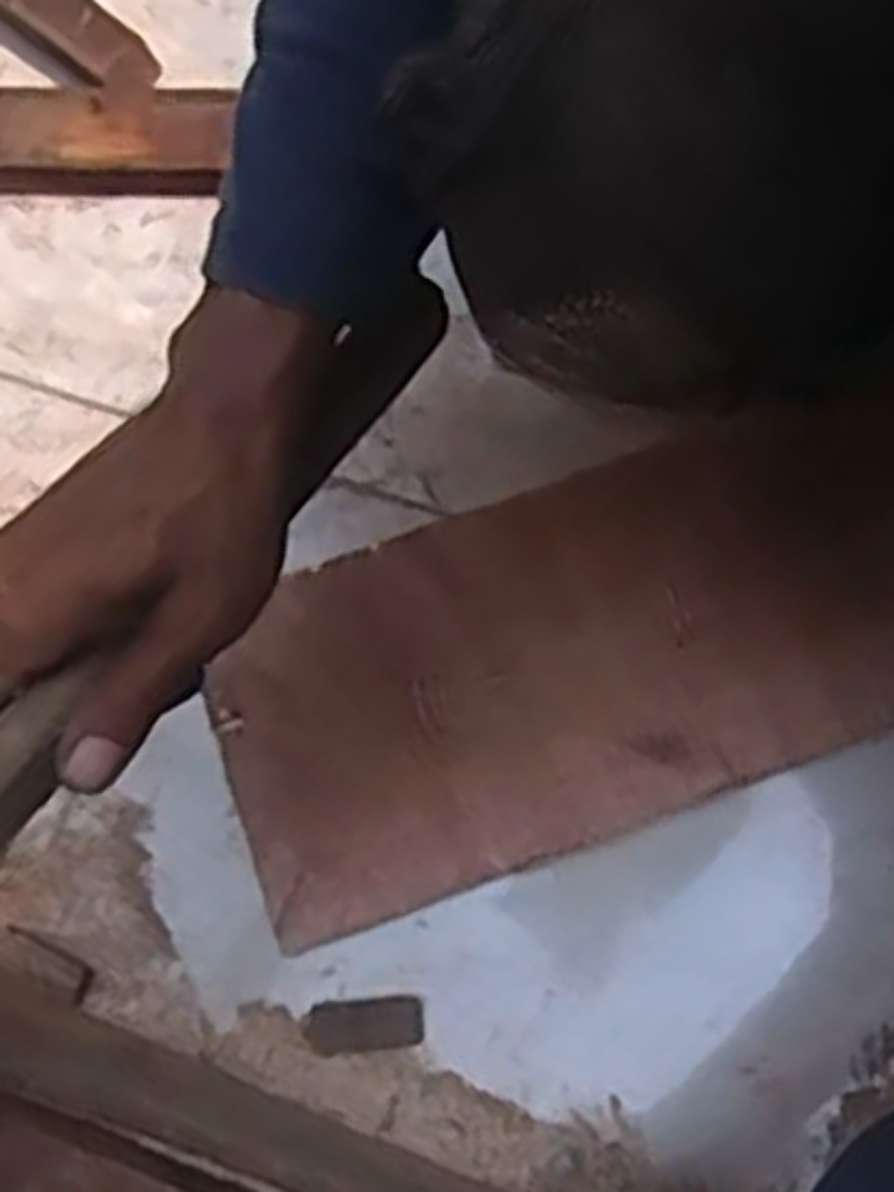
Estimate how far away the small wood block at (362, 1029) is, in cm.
58.3
